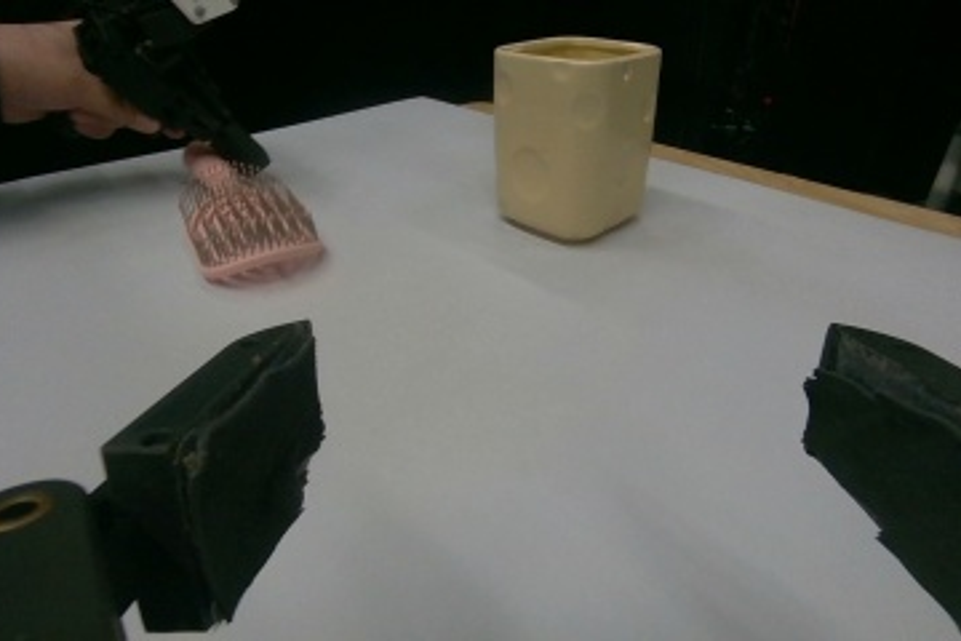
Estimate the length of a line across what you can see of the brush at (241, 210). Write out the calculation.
True size ≈ 6.6 cm
Edges: (187, 233), (288, 191)
Apparent size = √((288 − 187)² + (233 − 191)²) = 109 px
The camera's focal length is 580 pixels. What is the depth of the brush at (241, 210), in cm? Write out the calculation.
Distance = focal length × true size ÷ apparent size = 580 × 6.6 ÷ 109 = 35.1 cm
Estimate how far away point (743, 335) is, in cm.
28.6
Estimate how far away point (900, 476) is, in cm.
7.5
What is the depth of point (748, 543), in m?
0.188
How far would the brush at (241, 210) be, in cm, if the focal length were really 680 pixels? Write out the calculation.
Distance = focal length × true size ÷ apparent size = 680 × 6.6 ÷ 109 = 41.2 cm
